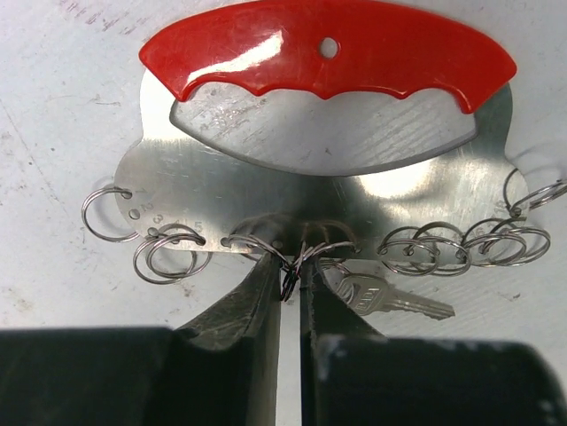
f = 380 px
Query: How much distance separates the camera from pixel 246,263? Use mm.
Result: It's 159 millimeters away.
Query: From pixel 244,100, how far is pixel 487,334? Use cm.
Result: It's about 14.2 centimeters.
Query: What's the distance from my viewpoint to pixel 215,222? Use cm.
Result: Pixel 215,222 sits about 15.1 centimeters away.
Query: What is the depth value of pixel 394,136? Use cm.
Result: The camera is 13.1 centimeters from pixel 394,136.
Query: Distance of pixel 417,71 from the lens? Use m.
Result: Maybe 0.118 meters.
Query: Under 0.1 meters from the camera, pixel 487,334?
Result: no
